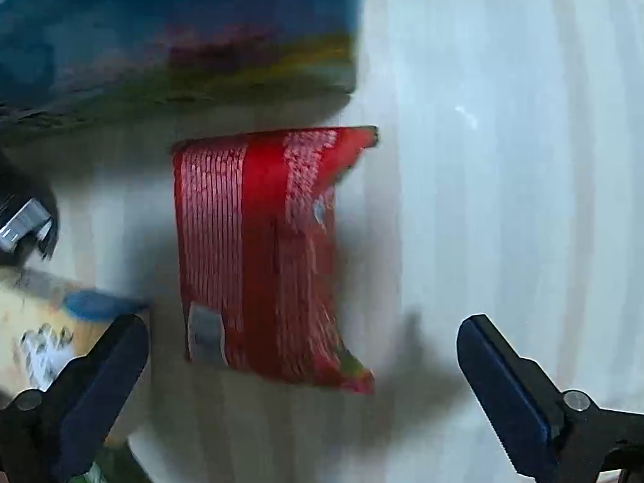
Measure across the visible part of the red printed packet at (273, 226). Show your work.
Physical size ≈ 9.1 cm
Edge pixels: (271, 378), (275, 131)
Size in pixels = √((275 − 271)² + (378 − 131)²) = 247 px
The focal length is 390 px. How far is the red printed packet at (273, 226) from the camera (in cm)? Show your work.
Distance = focal length × physical size / size in pixels = 390 × 9.1 / 247 = 14.4 cm
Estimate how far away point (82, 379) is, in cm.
7.1
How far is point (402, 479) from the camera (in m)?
0.159
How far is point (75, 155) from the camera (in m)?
0.170
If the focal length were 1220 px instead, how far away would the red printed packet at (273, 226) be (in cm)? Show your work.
Distance = focal length × physical size / size in pixels = 1220 × 9.1 / 247 = 44.9 cm
